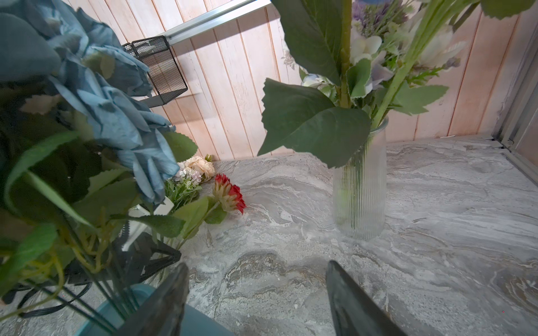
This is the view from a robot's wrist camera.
A time-of-flight sensor at the camera times light round trips. Which gives the longer round trip: the broad leaf located at (305, 125) or the vase located at (359, 180)?
the vase

With fake shallow focus locked on the nearest part of the scene, which of the broad leaf located at (305, 125) or the vase located at (359, 180) would look crisper?
the broad leaf

Scrolling through this picture from its upper end, which of the vase located at (359, 180) or the broad leaf located at (305, 125) do you come across first?
the broad leaf

